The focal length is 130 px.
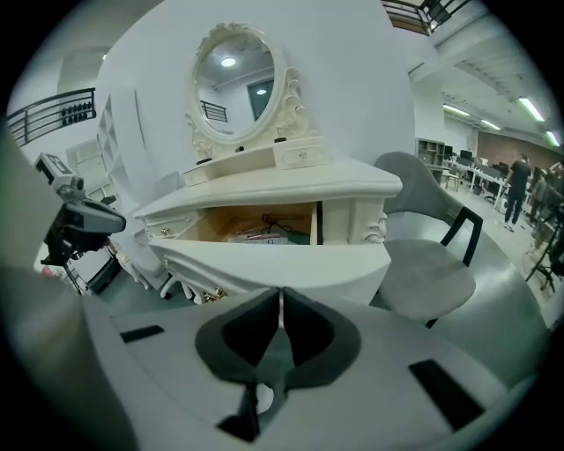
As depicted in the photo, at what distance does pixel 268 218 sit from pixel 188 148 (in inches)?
29.65

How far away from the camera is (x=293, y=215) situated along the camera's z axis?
387 millimetres

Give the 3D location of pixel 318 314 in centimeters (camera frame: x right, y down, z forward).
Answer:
(2.0, 4.9, 6.3)

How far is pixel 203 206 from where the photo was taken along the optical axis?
31.2 centimetres

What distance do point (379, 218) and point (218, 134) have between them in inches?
30.31

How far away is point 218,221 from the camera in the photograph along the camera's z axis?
15.64 inches

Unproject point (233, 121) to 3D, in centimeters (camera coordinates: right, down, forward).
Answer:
(-24.4, -52.6, 56.0)

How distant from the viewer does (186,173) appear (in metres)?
0.59

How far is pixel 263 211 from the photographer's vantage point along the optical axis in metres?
0.41

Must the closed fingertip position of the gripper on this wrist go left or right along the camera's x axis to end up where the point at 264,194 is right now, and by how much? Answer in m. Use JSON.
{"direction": "left", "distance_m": 0.023}

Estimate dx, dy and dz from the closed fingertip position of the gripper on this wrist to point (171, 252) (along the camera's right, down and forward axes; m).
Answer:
(-0.158, -0.010, 0.057)

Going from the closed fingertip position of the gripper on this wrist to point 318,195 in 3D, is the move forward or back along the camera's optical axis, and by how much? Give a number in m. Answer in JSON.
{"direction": "forward", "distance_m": 0.108}

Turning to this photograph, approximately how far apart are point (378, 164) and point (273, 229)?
0.55m

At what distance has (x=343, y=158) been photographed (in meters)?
0.48

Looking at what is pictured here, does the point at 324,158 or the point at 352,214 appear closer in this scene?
the point at 352,214

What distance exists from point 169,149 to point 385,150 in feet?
4.28

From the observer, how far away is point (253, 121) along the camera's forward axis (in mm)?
543

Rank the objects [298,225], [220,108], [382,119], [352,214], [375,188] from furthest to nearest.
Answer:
[220,108], [382,119], [298,225], [352,214], [375,188]

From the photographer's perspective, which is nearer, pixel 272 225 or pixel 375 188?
pixel 375 188

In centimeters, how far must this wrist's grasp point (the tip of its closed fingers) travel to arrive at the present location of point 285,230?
24.7

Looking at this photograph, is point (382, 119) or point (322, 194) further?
point (382, 119)

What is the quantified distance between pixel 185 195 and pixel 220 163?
26.9 centimetres

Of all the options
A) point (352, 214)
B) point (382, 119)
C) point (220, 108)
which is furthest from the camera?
point (220, 108)

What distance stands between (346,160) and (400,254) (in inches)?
16.42

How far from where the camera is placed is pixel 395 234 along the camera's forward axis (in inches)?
22.53

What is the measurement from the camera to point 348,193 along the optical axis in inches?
8.15

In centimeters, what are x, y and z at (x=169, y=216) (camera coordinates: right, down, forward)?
(-38.7, -2.5, 38.0)
